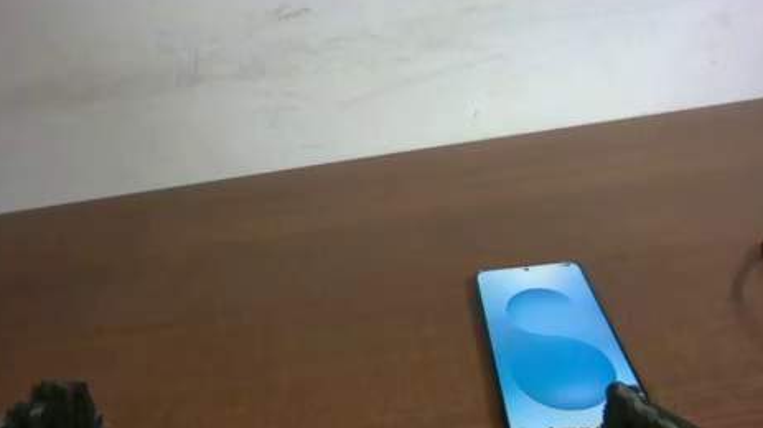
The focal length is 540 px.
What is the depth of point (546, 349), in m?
0.321
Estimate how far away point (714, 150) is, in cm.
51.9
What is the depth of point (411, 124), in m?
0.615
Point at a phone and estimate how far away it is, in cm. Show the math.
Location: (561, 358)
Edges: (499, 375), (621, 350)
Span in pixels = sqrt((621 - 499)**2 + (375 - 350)**2) = 125 px
Actual span ~ 7.4 cm
Depth = focal length * actual span / span in pixels = 540 * 7.4 / 125 = 32.0 cm
